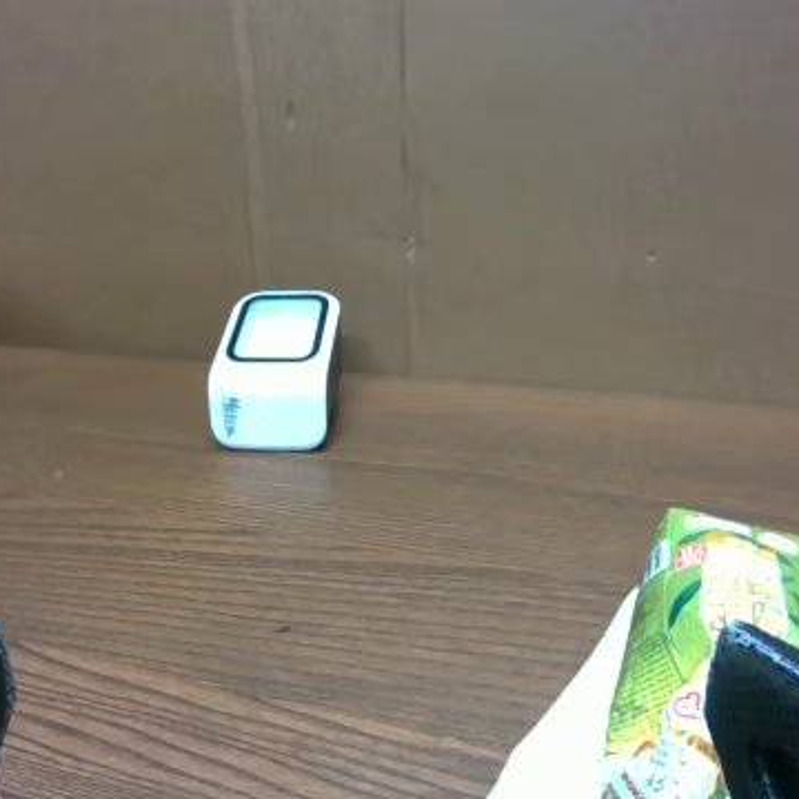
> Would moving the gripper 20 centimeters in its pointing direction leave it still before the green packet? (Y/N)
N.
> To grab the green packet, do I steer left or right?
right
